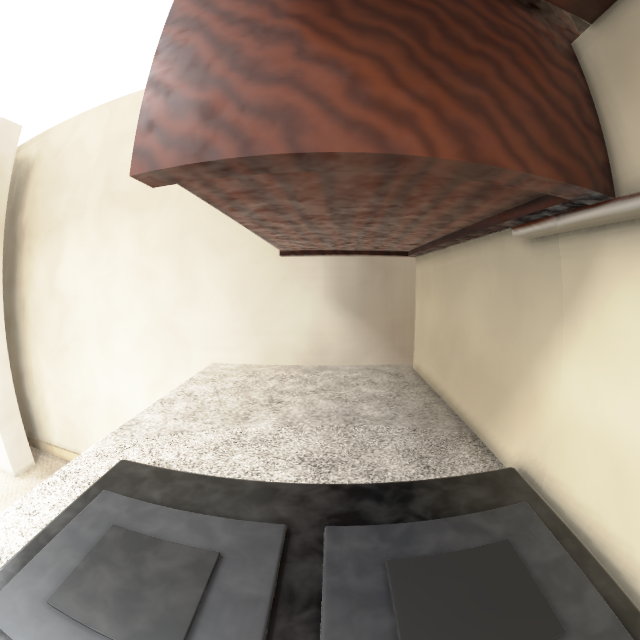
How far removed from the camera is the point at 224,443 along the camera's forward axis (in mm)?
644

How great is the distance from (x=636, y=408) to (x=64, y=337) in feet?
8.48

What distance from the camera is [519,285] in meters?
0.49

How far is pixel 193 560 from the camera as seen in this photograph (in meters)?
0.26

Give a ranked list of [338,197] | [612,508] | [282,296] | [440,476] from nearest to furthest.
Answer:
[612,508] → [338,197] → [440,476] → [282,296]

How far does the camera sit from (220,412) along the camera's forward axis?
81.8 centimetres

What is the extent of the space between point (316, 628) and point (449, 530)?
20.9 cm

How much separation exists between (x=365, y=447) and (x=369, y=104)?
627 mm

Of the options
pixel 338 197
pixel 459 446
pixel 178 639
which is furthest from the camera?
pixel 459 446

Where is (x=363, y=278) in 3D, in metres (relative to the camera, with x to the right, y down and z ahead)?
(0.219, -0.209, 1.542)

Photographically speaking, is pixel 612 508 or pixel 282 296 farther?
pixel 282 296

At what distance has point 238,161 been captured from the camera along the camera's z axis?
0.854 feet

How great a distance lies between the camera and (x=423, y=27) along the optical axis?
0.732 feet

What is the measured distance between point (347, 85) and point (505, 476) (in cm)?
60.1

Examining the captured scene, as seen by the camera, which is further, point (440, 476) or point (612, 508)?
point (440, 476)

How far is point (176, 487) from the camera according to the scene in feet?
1.36

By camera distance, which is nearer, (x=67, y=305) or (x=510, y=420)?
(x=510, y=420)

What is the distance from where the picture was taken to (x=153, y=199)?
152.9cm

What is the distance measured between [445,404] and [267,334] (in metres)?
1.00

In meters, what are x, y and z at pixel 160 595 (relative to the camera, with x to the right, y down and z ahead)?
(-0.162, 0.280, 0.196)

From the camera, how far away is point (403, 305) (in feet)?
5.08

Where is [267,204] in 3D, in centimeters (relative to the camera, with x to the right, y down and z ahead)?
(-9.0, -19.7, 49.9)

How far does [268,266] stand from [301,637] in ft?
4.94
